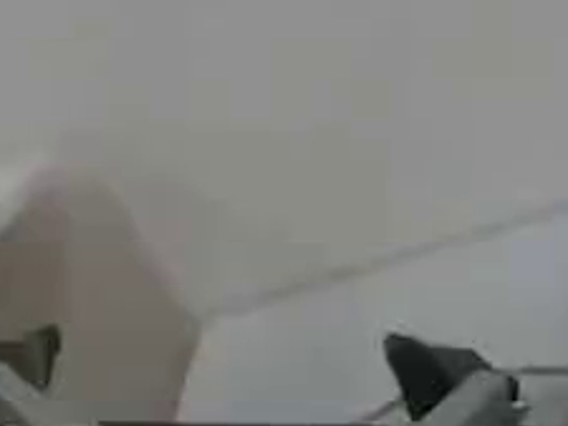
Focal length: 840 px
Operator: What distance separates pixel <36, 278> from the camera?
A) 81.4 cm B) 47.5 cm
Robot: A
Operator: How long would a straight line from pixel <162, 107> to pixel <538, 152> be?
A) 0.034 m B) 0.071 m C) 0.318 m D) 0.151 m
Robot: C
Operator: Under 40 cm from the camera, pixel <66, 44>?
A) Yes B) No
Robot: B
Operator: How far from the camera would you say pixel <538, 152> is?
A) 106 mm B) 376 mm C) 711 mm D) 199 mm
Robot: C
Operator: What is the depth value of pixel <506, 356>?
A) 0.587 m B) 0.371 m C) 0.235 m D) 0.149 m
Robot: A
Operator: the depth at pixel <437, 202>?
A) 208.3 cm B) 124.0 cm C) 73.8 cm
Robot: C
